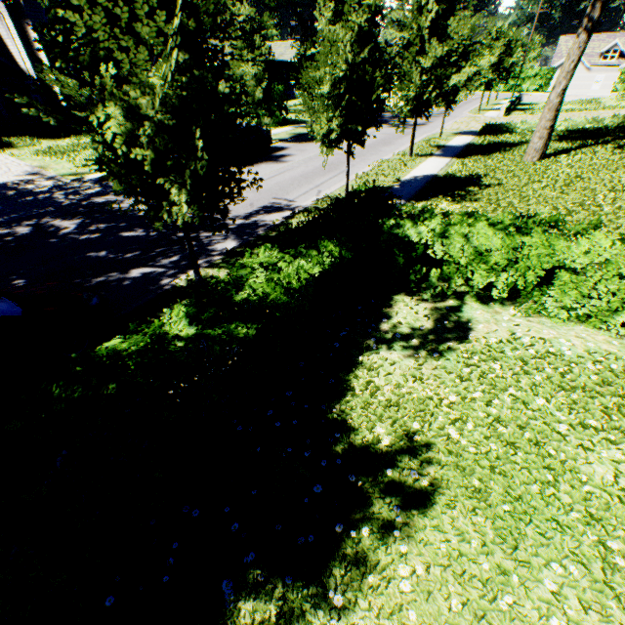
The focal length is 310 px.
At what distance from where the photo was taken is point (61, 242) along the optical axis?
988cm

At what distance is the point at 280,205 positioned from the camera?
12219 mm

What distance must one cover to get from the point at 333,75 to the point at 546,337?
30.4 feet

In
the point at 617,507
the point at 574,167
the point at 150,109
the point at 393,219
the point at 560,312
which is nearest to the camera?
the point at 617,507

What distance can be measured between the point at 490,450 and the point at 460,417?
51cm

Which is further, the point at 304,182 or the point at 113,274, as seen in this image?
the point at 304,182

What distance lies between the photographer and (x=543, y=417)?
13.2 feet

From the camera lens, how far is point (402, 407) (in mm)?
4438

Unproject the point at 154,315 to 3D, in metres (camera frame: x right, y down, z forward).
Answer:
(-3.30, 0.07, 6.54)

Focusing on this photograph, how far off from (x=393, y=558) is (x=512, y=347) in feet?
12.1

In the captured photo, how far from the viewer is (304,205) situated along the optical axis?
12172 mm

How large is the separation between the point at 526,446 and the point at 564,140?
21.2 metres

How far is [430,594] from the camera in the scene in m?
2.81

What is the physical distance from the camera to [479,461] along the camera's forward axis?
3678 millimetres

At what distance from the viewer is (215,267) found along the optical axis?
827 cm

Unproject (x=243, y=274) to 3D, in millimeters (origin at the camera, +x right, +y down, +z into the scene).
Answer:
(-1050, -573, 4766)

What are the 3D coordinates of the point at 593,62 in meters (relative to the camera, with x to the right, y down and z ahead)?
(48.91, -43.46, 54.44)

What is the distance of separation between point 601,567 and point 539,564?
1.65 feet

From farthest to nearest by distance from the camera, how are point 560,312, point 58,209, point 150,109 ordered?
point 58,209 > point 560,312 > point 150,109

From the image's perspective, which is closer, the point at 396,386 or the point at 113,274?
the point at 396,386

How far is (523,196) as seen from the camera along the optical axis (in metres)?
11.2

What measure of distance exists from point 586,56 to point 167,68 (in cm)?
8353

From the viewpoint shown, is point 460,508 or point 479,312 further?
point 479,312
